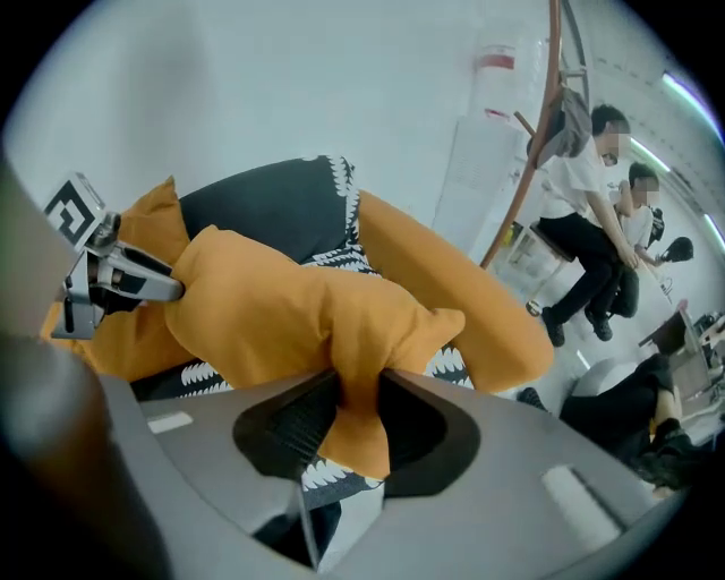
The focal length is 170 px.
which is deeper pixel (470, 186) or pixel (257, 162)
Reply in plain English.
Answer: Pixel (470, 186) is the farther one.
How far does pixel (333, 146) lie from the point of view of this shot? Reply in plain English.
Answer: The depth is 41.3 centimeters.
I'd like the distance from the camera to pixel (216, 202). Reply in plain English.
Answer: The camera is 31.6 centimeters from pixel (216, 202).
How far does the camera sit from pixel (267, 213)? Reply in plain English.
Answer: Depth: 38.4 centimeters.
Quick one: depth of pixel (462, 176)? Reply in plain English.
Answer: I'd estimate 61.5 centimeters.
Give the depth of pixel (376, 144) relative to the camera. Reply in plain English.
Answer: About 46.0 centimeters.
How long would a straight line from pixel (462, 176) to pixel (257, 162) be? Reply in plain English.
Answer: About 78.5 centimeters.
